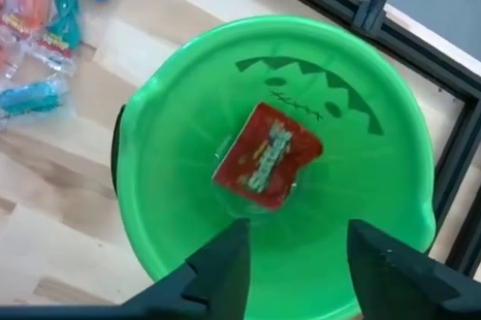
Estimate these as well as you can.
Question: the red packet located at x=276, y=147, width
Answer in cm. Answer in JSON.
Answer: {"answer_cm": 6.0}

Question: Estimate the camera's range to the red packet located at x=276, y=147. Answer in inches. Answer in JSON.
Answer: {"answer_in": 11.5}

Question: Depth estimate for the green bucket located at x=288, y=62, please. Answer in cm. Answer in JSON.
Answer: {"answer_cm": 20.5}

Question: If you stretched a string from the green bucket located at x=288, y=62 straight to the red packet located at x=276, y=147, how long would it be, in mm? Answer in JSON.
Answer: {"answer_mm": 97}

